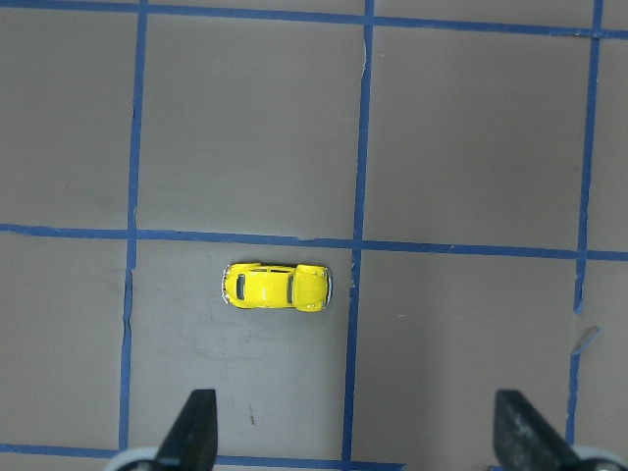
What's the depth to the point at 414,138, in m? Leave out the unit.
0.486

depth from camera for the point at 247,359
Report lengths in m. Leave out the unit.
0.495

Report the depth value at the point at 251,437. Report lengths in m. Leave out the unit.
0.496

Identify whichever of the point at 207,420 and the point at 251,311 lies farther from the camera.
point at 251,311

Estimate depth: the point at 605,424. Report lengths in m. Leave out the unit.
0.487

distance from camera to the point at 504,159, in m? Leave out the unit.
0.484

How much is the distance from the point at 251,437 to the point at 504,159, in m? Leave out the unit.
0.406

